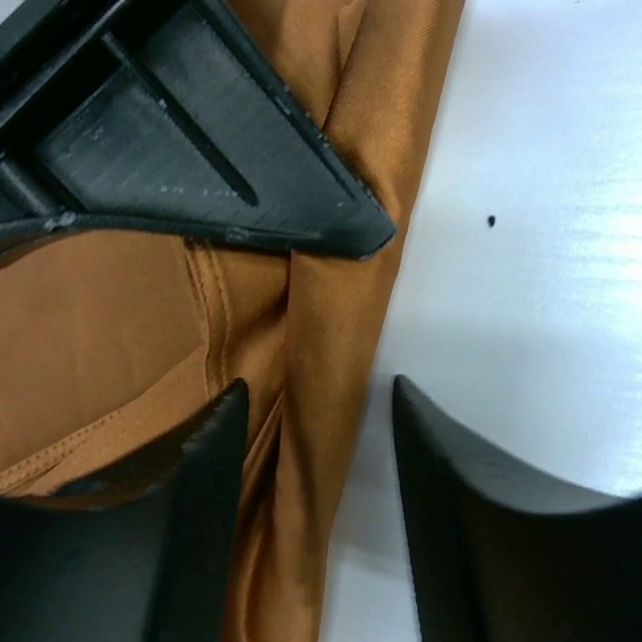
Taken left-right from the claw, the cloth near x=83, y=348 is located 9.5 centimetres left.
Moving straight along its axis, the tool tip reaches the level of the cloth near x=83, y=348 after 4.7 centimetres.
